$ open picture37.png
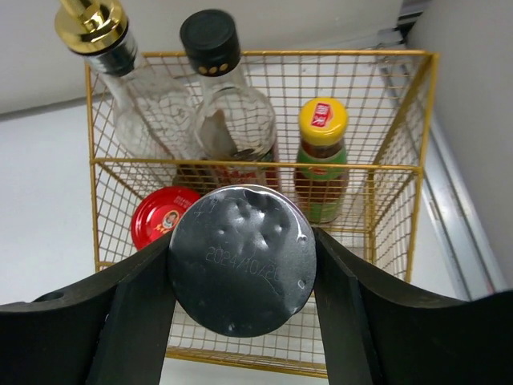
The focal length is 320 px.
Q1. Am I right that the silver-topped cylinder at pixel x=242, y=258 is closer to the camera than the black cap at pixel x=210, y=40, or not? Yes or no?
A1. yes

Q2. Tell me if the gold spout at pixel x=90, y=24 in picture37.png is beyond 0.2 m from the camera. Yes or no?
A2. no

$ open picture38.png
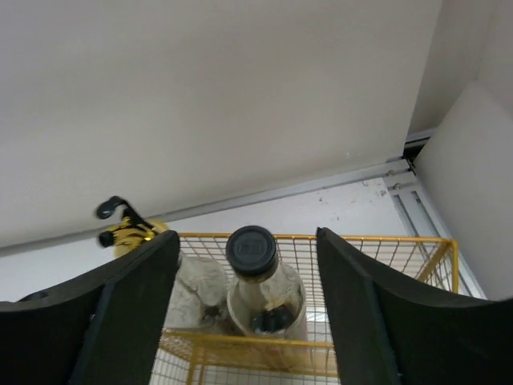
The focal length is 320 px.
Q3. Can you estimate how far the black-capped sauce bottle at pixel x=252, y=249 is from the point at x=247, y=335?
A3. 0.093 m

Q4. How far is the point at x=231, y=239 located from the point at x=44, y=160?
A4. 0.400 m

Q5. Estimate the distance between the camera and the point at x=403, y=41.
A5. 0.397 m

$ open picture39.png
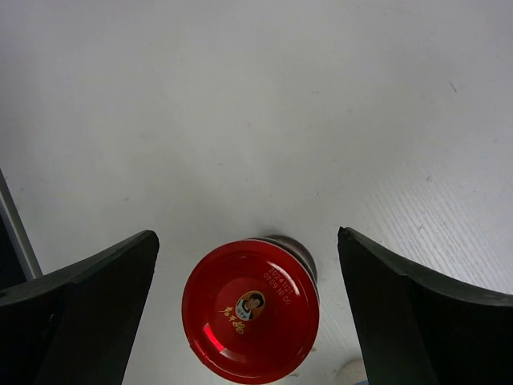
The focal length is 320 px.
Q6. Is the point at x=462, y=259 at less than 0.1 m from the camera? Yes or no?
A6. no

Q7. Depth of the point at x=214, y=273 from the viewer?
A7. 0.150 m

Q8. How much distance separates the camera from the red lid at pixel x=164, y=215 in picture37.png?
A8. 0.258 m

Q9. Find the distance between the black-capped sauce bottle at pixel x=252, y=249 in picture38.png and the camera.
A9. 0.190 m

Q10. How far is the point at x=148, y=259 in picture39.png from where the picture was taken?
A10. 0.137 m

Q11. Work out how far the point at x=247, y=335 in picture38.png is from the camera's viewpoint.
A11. 0.244 m

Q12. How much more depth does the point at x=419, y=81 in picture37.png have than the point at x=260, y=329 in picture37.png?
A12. 0.107 m

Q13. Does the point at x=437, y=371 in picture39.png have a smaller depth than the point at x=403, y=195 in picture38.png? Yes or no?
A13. yes

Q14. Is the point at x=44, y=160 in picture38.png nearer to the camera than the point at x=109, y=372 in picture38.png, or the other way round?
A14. the point at x=109, y=372 in picture38.png

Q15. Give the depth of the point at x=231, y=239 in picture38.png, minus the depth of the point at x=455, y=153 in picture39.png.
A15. -0.063 m

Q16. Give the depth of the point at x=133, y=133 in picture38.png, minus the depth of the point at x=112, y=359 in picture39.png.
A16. 0.340 m

